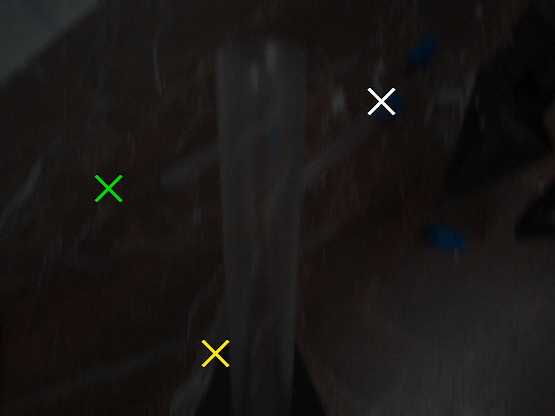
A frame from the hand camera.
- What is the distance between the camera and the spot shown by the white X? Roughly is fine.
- 0.23 metres
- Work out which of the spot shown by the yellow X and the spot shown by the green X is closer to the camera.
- the spot shown by the yellow X
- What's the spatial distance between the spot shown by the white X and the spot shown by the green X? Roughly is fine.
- 0.29 metres
